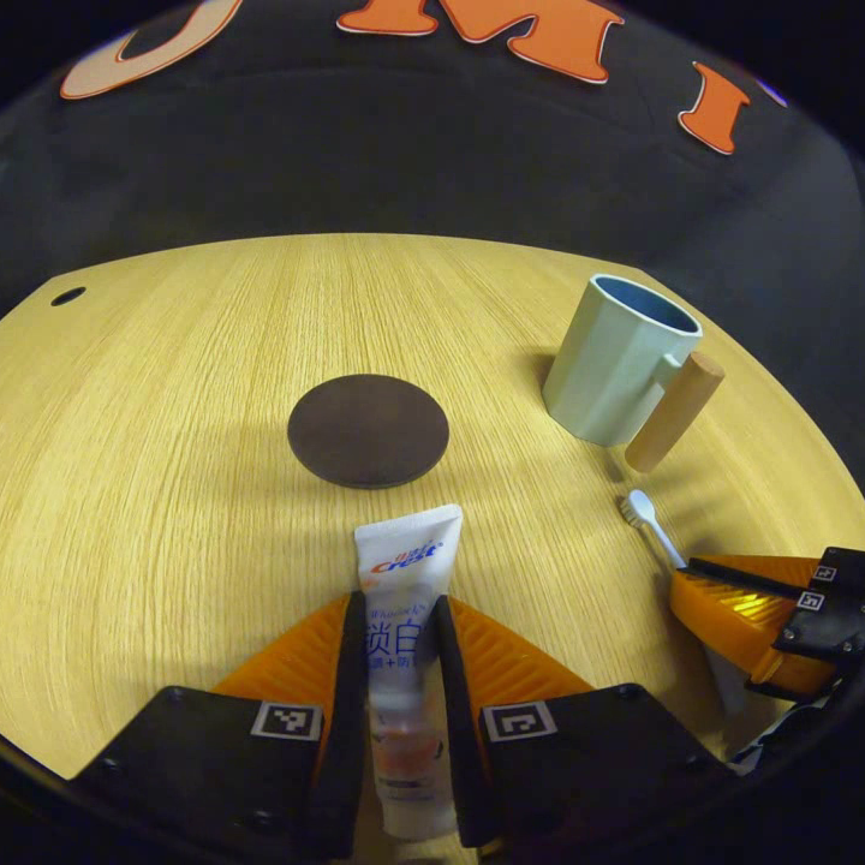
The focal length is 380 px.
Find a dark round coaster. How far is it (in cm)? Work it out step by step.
Position in the image: (368, 428)
Edge pixels: (288, 431), (448, 431)
Apparent span = 448 - 288 = 160 px
True span ≈ 10.5 cm
Distance from the camera = focal length * true span / apparent span = 380 * 10.5 / 160 = 24.9 cm
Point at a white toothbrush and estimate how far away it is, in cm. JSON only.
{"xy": [640, 506], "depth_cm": 20.8}
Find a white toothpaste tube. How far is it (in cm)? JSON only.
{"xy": [405, 548], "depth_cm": 15.7}
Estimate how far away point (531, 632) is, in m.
0.162
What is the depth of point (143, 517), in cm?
18.9
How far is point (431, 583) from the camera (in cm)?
14.5
